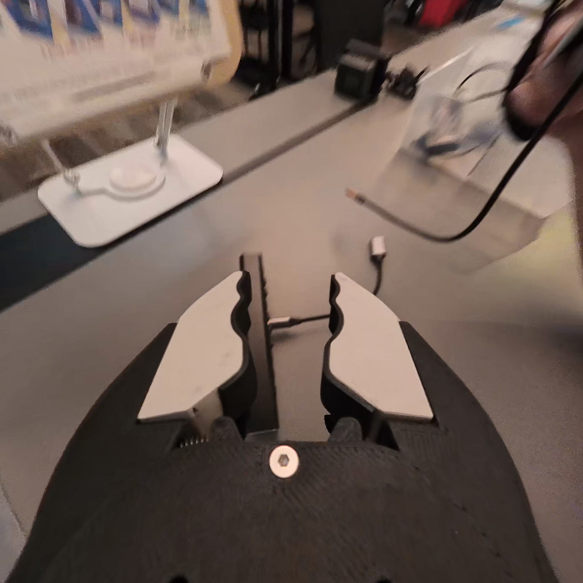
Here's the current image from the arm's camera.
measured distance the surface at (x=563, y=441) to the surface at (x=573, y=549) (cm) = 8.1
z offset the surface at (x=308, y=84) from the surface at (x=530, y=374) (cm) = 32.3
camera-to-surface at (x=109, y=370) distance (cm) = 24.0
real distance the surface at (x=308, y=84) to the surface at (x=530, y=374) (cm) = 70.1
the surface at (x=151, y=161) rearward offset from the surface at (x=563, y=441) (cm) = 16.2
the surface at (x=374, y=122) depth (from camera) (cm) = 51.5
